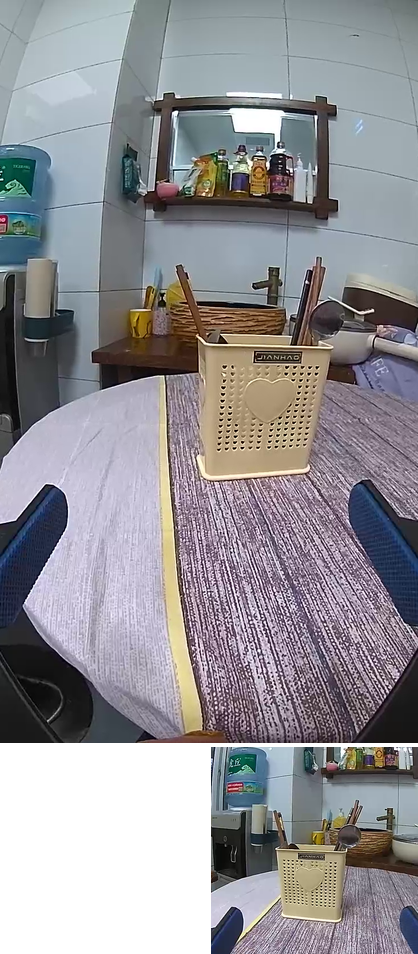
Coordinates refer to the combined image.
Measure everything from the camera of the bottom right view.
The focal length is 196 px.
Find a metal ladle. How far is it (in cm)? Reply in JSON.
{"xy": [348, 836], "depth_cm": 38.5}
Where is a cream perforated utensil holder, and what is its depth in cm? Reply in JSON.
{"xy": [311, 881], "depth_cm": 38.8}
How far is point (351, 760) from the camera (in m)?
1.28
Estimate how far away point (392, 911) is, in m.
0.44
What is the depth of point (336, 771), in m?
1.35
